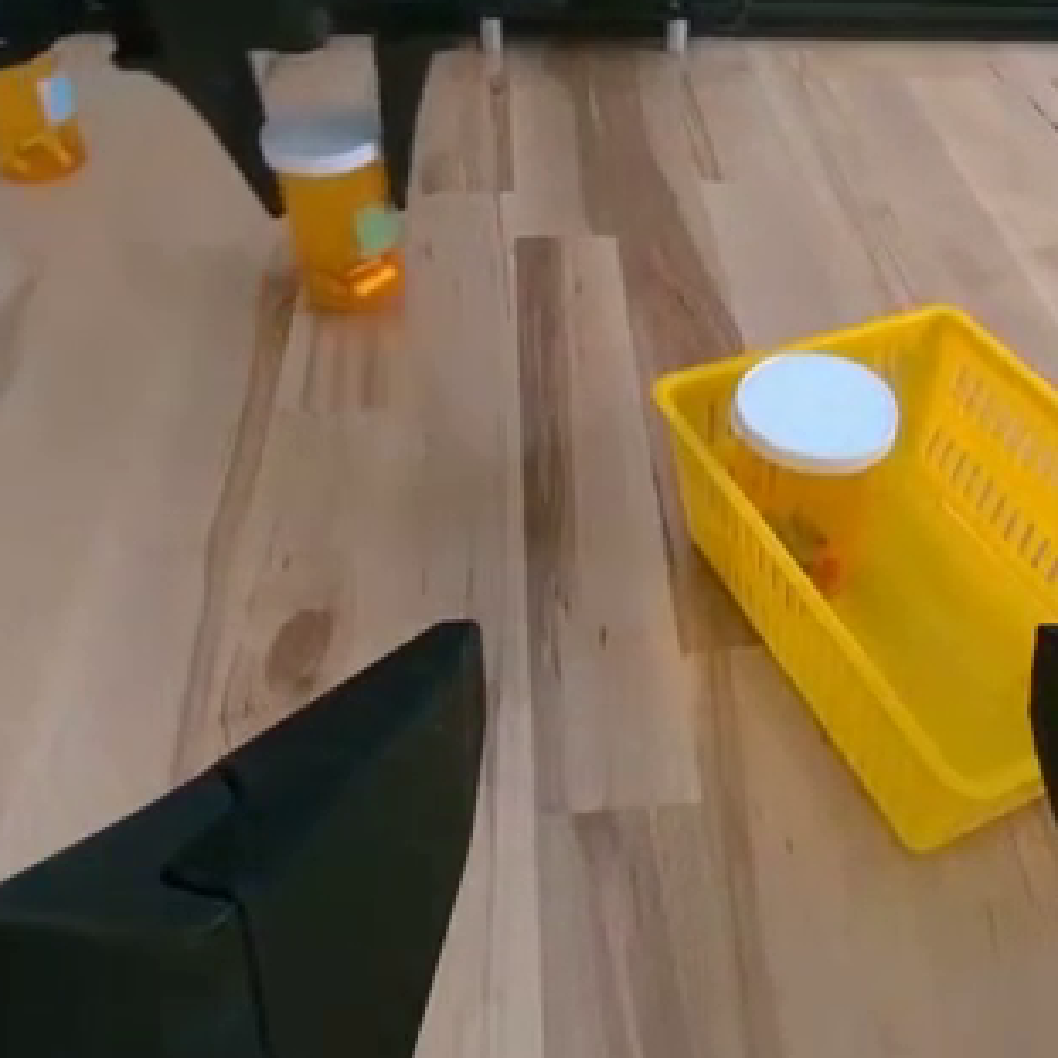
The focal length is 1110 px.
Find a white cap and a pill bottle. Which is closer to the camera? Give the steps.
White cap: at (811, 403), depth ≈ 30.3 cm
Pill bottle: at (321, 144), depth ≈ 38.7 cm
Compare the depths: 30.3 < 38.7
Answer: white cap
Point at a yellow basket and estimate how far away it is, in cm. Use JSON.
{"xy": [1032, 535], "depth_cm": 34.6}
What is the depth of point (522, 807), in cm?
28.5
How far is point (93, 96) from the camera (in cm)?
55.9
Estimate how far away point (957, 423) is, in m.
0.366
